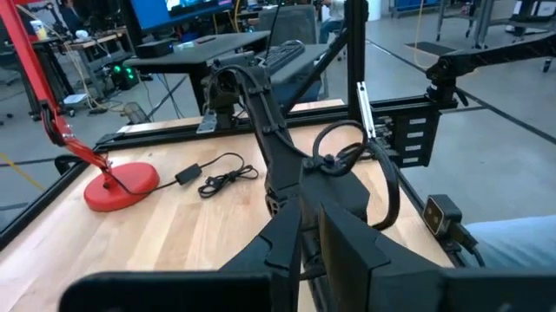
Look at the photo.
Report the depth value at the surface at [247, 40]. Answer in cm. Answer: 135.3 cm
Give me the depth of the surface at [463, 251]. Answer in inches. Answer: 14.9 in
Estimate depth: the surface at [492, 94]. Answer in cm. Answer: 296.4 cm
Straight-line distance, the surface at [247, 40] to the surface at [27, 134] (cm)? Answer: 385.5 cm
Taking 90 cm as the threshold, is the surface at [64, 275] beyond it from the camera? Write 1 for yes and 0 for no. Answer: 0
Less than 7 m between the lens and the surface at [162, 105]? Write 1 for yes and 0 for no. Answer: 1
